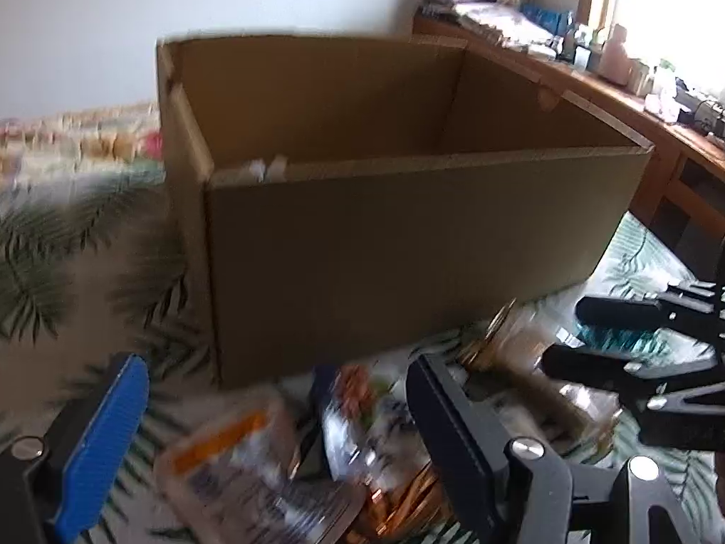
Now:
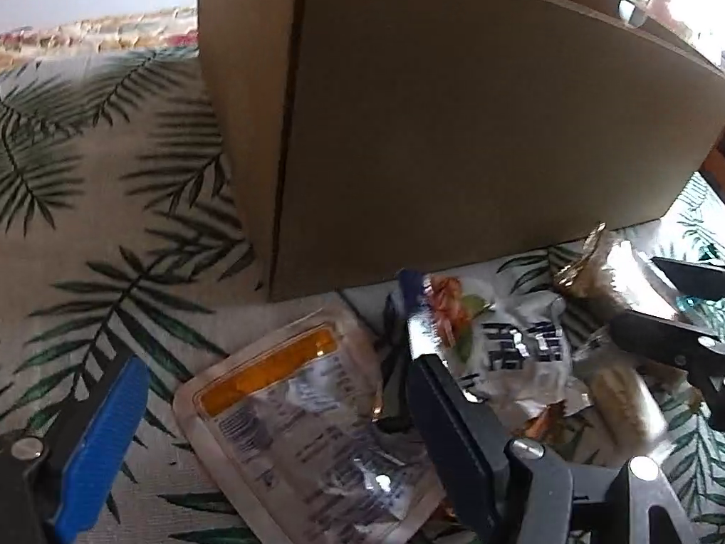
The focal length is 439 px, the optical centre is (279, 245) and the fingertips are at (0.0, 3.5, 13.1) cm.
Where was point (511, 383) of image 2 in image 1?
[409, 444]
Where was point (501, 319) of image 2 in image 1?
[398, 398]
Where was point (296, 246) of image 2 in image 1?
[237, 352]
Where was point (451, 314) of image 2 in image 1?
[359, 395]
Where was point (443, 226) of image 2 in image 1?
[363, 322]
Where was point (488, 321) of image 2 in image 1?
[388, 398]
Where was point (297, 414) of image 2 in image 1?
[237, 472]
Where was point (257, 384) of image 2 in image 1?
[211, 452]
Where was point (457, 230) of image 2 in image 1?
[377, 322]
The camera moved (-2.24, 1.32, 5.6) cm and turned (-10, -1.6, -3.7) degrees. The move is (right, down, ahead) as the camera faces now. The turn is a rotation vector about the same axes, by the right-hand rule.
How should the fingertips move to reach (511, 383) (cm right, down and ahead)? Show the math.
In image 1: (409, 444)
Lens distortion: too large to triangulate
Depth ≈ 13.3 cm
Right of the camera ≈ 8.1 cm
Down from the camera ≈ 4.9 cm
Offset = (right, down, depth) - fingertips = (8.1, 4.9, 13.3) - (0.0, 3.5, 13.1) = (8.1, 1.4, 0.2) cm
Between the fingers? no
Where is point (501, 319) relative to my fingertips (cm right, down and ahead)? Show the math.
In image 1: (398, 398)
Lens distortion: too large to triangulate
Depth ≈ 14.3 cm
Right of the camera ≈ 8.1 cm
Down from the camera ≈ 2.7 cm
Offset = (right, down, depth) - fingertips = (8.1, 2.7, 14.3) - (0.0, 3.5, 13.1) = (8.1, -0.8, 1.2) cm
Between the fingers? no
